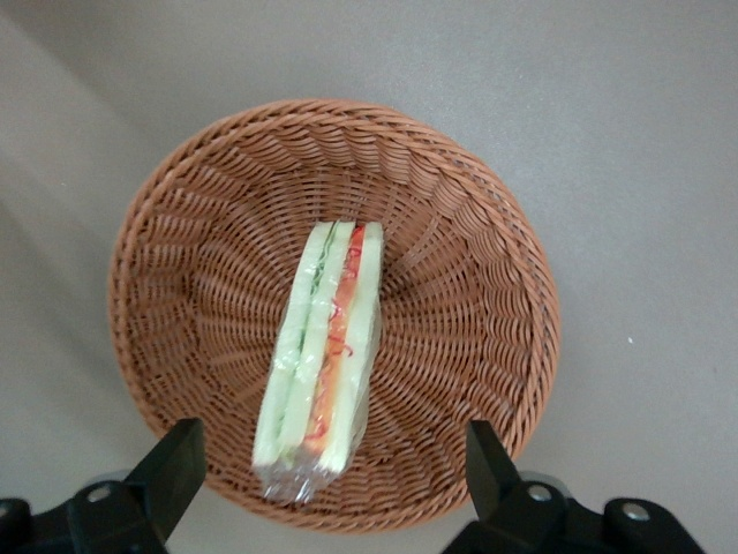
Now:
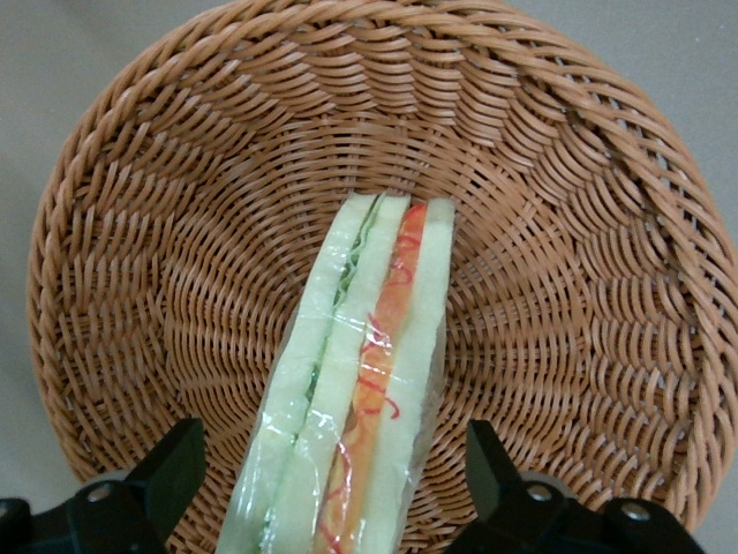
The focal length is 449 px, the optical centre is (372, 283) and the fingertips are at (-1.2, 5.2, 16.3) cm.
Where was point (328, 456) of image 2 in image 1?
[313, 379]
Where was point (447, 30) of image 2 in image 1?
[363, 128]
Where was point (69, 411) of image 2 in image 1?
[141, 382]
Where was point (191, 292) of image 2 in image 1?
[214, 295]
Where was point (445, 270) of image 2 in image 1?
[378, 268]
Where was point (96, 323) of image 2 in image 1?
[152, 322]
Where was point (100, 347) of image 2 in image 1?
[156, 338]
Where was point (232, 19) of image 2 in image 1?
[233, 125]
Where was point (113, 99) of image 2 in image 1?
[160, 177]
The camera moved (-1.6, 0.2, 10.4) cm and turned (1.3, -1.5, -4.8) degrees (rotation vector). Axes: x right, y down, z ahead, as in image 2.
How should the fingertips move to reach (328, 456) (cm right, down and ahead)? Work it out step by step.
Match in image 1: (313, 379)
Lens distortion: small
Corrected for the turn = (313, 379) rotated by (-1.3, 1.5, 4.8) degrees = (316, 385)
Disparity in y = 385 - 456 = -71 px
Pixels from centre = 385 - 283 = 102 px
Depth = (focal length × move down - pixels from centre × move ahead) / disparity = (449 × 0.2 - 102 × 10.4) / (-71) = (89.8 - 1060.8) / (-71) = -971 / (-71) = 13.7 cm
Right of the camera = (x - centre x) × depth / focal length = (328 - 372) × 13.7 / 449 = -1.3 cm
Down from the camera = (y - centre y) × depth / focal length = (456 - 283) × 13.7 / 449 = 5.3 cm
From the fingertips = (right, down, depth) - fingertips = (-1.3, 5.3, 13.7) - (-1.2, 5.2, 16.3) = (-0.1, 0.1, -2.6) cm
If I closed now, would that point be between the fingertips? maybe
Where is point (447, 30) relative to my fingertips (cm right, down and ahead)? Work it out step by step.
Match in image 1: (363, 128)
Lens distortion: small
Corrected for the turn = (363, 128) rotated by (-1.3, 1.5, 4.8) degrees = (387, 140)
Disparity in y = 140 - 30 = 110 px
Pixels from centre = 140 - 283 = -143 px
Depth = (focal length × move down - pixels from centre × move ahead) / disparity = (449 × 0.2 - (-143) × 10.4) / 110 = (89.8 - (-1487.2)) / 110 = 1577 / 110 = 14.3 cm
Right of the camera = (x - centre x) × depth / focal length = (447 - 372) × 14.3 / 449 = 2.4 cm
Down from the camera = (y - centre y) × depth / focal length = (30 - 283) × 14.3 / 449 = -8.1 cm
From the fingertips = (right, down, depth) - fingertips = (2.4, -8.1, 14.3) - (-1.2, 5.2, 16.3) = (3.6, -13.3, -2.0) cm
If I closed now, would that point be between the fingertips? no
